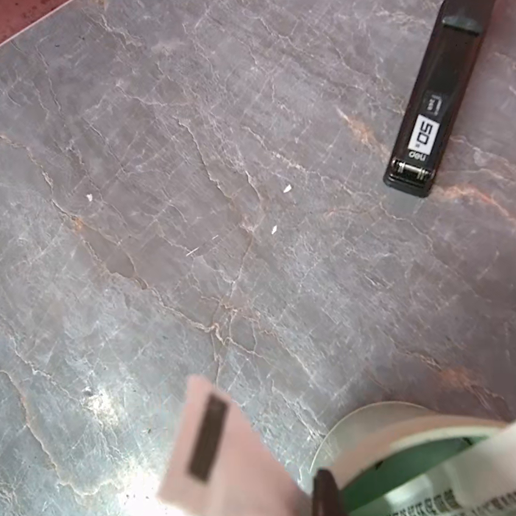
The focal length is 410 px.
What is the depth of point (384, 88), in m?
0.296
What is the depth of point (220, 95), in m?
0.306
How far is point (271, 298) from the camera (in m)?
0.269
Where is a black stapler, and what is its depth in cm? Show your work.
Position in the image: (449, 65)
Endpoints: (424, 51), (474, 67)
Apparent span = sqrt((474 - 424)^2 + (67 - 51)^2) = 52 px
True span ≈ 3.1 cm
Distance from the camera = focal length * true span / apparent span = 410 * 3.1 / 52 = 24.4 cm
